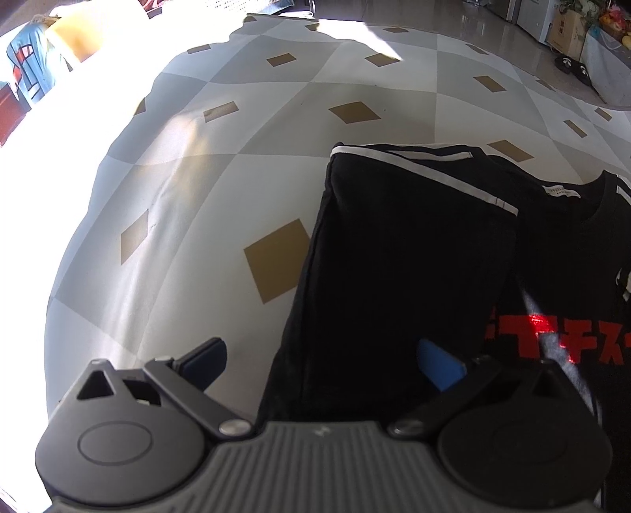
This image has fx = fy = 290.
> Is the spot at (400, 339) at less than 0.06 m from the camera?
no
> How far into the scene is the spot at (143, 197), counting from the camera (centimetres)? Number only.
26.3
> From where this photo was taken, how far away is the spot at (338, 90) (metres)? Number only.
0.312
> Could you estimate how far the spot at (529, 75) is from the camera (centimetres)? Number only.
39.4
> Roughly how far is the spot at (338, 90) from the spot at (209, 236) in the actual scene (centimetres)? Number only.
24.8
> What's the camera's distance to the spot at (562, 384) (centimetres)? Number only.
6.6
